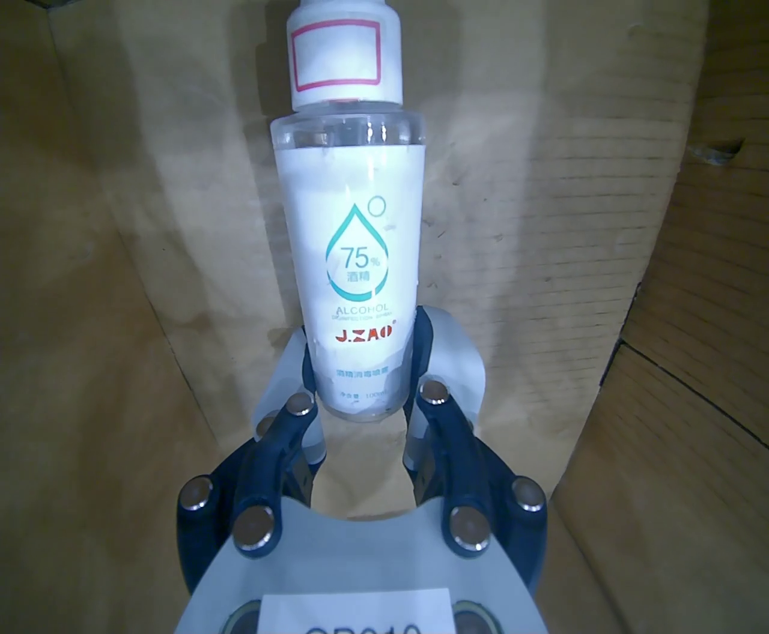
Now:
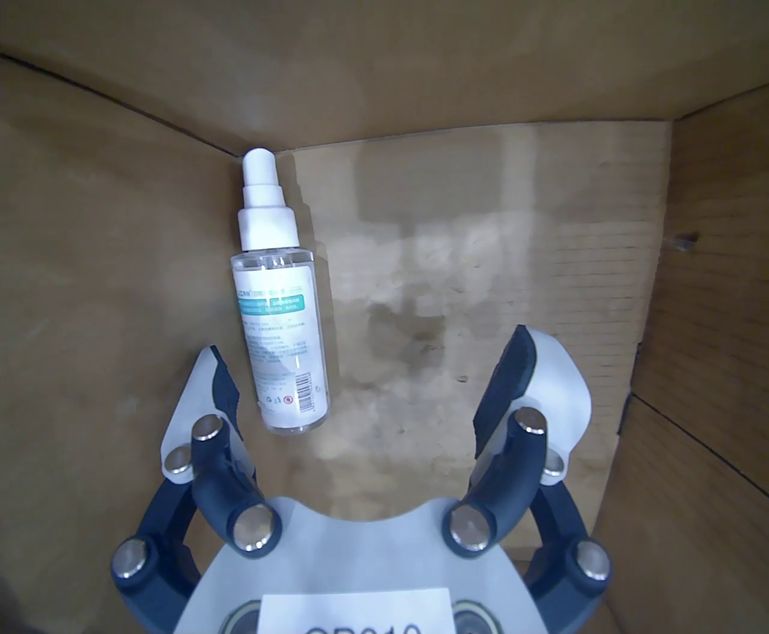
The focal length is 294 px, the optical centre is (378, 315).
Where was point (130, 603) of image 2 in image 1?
on the gripper
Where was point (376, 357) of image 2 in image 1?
hidden
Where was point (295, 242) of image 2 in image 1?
moved
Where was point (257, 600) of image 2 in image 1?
on the gripper
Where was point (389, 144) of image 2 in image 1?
out of view
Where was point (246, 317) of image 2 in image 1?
moved
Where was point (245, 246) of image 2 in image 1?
moved
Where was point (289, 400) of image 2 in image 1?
moved
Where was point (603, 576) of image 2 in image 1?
on the gripper
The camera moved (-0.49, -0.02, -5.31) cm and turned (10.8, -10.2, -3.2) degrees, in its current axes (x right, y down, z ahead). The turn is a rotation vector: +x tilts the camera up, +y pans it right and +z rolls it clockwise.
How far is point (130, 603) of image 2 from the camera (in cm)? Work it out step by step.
Same point in image 1: it moves with the camera, so can't triangulate
Depth by eye: about 5.7 cm
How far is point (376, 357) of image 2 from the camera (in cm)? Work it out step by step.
Same point in image 1: hidden, so can't triangulate
Depth by eye: about 18.3 cm
